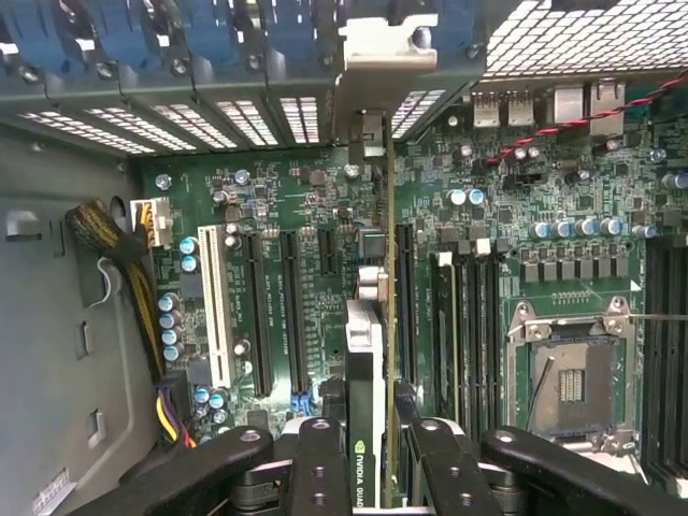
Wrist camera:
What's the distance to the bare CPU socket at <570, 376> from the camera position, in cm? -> About 24.4 centimetres
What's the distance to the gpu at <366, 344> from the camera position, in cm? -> About 13.0 centimetres
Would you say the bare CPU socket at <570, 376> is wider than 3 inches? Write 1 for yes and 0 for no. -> 0
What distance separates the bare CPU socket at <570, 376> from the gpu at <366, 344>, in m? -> About 0.174 metres
